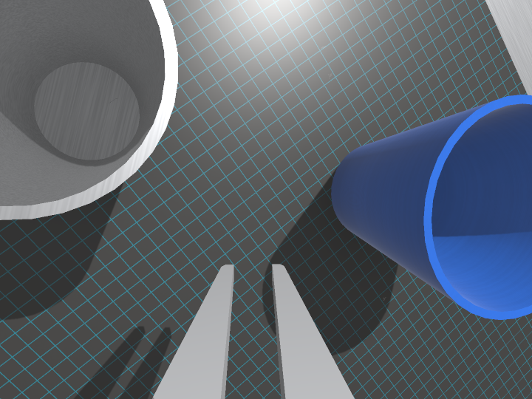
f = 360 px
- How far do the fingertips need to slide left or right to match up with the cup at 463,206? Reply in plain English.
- For the cup at 463,206: 10.7 centimetres right.
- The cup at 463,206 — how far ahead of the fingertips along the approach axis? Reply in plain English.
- Roughly 7.6 centimetres.
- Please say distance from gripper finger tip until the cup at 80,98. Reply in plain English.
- It's 11.7 centimetres.
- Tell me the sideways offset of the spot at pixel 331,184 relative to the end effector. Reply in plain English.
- I'd say 4.4 centimetres right.
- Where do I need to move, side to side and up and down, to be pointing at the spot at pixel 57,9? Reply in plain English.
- It needs 6.3 centimetres left and 7.2 centimetres up.
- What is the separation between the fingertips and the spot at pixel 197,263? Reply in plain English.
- My estimate: 8.8 centimetres.
